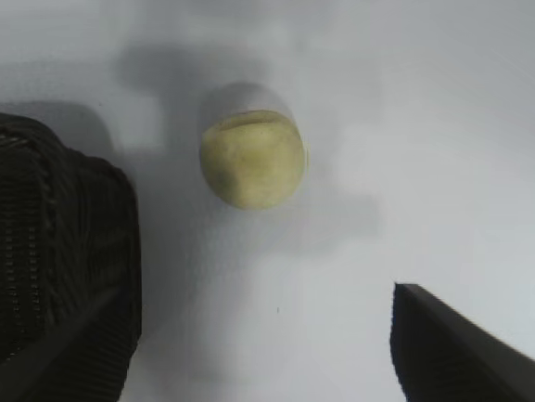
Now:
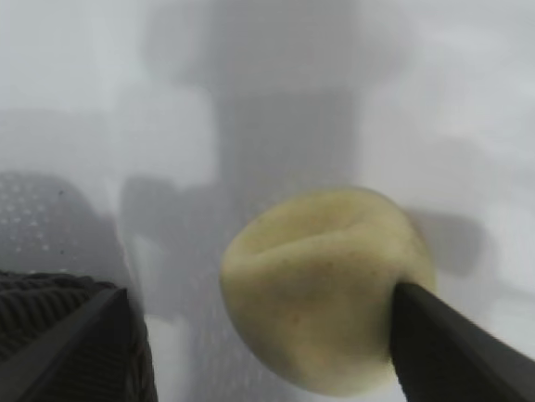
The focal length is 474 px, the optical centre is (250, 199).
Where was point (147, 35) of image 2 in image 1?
[150, 22]
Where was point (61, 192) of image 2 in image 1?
[81, 115]
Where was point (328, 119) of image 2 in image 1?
[253, 77]
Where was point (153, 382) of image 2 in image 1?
[138, 231]
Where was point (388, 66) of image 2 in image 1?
[285, 51]
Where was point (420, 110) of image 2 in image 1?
[299, 75]
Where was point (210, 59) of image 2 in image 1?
[188, 39]
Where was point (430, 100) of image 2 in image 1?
[304, 70]
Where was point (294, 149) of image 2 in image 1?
[234, 92]
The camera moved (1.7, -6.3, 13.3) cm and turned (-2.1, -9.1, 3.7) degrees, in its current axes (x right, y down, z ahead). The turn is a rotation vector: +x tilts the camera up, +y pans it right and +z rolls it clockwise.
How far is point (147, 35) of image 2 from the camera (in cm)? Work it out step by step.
In image 1: (150, 22)
Lens distortion: small
Without the rotation = (150, 22) rotated by (2.1, 9.1, -3.7) degrees = (214, 11)
Disparity in x = 214 − 147 = 67 px
Pixels from centre = 214 − 250 = -36 px
Depth = (focal length × move right − pixels from centre × move ahead) ÷ disparity = (474 × 1.7 − (-36) × 13.3) ÷ 67 = (805.8 − (-478.8)) ÷ 67 = 1284.6 ÷ 67 = 19.2 cm
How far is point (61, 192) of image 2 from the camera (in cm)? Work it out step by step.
In image 1: (81, 115)
Lens distortion: small
Without the rotation = (81, 115) rotated by (2.1, 9.1, -3.7) degrees = (156, 109)
Disparity in x = 156 − 61 = 95 px
Pixels from centre = 156 − 250 = -94 px
Depth = (focal length × move right − pixels from centre × move ahead) ÷ disparity = (474 × 1.7 − (-94) × 13.3) ÷ 95 = (805.8 − (-1250.2)) ÷ 95 = 2056 ÷ 95 = 21.6 cm
